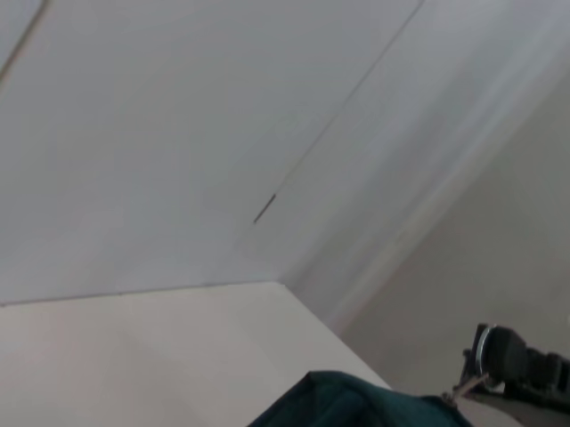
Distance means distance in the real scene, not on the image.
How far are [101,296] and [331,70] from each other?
1.004 feet

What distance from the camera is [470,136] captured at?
1175 millimetres

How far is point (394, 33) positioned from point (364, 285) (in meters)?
0.985

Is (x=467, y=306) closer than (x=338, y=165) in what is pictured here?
No

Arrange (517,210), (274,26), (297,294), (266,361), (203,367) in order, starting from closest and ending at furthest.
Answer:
1. (274,26)
2. (203,367)
3. (266,361)
4. (297,294)
5. (517,210)

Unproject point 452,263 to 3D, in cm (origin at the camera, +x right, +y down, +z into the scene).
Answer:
(54.1, 14.9, 170.1)

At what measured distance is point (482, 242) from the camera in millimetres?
1672

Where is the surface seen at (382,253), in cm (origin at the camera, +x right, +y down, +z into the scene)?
(25.8, 9.5, 135.4)

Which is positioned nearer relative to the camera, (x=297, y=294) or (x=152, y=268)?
(x=152, y=268)

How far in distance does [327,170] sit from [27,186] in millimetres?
415

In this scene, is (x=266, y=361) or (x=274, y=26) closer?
(x=274, y=26)

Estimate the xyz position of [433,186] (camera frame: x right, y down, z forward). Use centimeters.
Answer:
(35.3, -6.8, 124.9)

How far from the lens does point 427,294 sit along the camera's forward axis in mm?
1728

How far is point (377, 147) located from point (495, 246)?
1.047 metres

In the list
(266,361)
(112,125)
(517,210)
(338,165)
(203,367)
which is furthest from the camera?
(517,210)

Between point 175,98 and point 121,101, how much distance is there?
4.6 centimetres

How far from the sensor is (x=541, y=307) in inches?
64.58

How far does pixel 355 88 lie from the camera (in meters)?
0.594

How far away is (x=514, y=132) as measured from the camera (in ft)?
5.197

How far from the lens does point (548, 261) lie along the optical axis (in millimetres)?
1626

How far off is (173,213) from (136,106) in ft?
0.476

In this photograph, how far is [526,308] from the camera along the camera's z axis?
165.3 cm

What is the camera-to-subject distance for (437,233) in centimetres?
170.4
